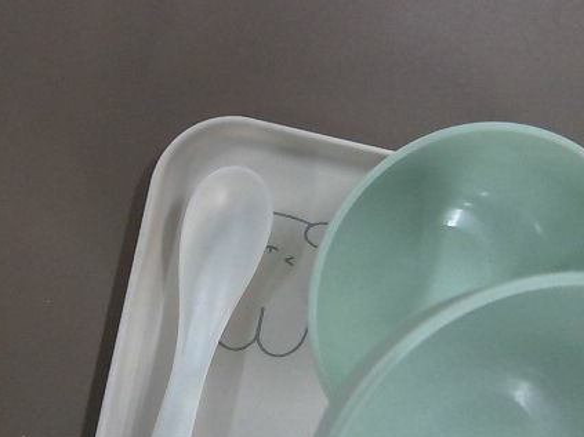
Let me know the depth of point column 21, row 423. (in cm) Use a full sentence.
Measured from the camera, point column 21, row 423 is 26.8 cm away.

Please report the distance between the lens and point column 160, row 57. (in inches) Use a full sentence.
Seen from the camera, point column 160, row 57 lies at a depth of 10.7 in.

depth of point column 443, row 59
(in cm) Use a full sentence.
Seen from the camera, point column 443, row 59 lies at a depth of 29.4 cm.

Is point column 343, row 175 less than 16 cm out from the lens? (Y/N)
N

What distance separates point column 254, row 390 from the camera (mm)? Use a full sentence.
The estimated depth of point column 254, row 390 from the camera is 283 mm.

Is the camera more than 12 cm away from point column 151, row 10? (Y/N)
Y

